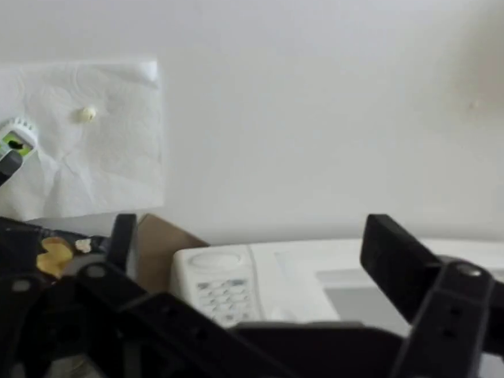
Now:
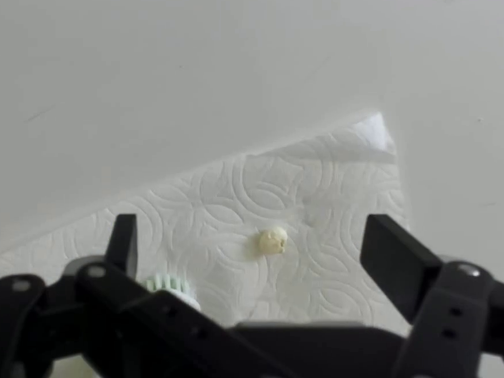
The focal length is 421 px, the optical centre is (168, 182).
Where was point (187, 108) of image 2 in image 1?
[51, 26]
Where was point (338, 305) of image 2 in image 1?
[116, 159]
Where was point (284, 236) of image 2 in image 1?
[93, 113]
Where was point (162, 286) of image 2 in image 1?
[18, 124]
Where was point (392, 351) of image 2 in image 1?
on the gripper
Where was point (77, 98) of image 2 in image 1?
out of view
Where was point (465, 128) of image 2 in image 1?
[198, 81]
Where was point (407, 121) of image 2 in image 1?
[169, 69]
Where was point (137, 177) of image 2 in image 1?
[14, 57]
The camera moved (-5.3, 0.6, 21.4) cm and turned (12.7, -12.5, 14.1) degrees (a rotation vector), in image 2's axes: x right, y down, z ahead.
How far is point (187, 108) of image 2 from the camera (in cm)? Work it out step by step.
Same point in image 1: (51, 26)
Lens distortion: small
Without the rotation = (51, 26) rotated by (-12.7, 12.5, -14.1) degrees = (128, 148)
Shift in x = 128 - 187 = -59 px
Pixels from centre = 128 - 168 = -40 px
Depth = (focal length * move right - pixels from centre * move ahead) / shift = (421 * (-5.3) - (-40) * 21.4) / (-59) = (-2231.3 - (-856)) / (-59) = -1375.3 / (-59) = 23.3 cm
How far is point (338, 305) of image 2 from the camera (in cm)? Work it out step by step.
Same point in image 1: (116, 159)
Lens distortion: small
Without the rotation = (116, 159) rotated by (-12.7, 12.5, -14.1) degrees = (215, 255)
Shift in x = 215 - 338 = -123 px
Pixels from centre = 215 - 168 = 47 px
Depth = (focal length * move right - pixels from centre * move ahead) / shift = (421 * (-5.3) - 47 * 21.4) / (-123) = (-2231.3 - 1005.8) / (-123) = -3237.1 / (-123) = 26.3 cm
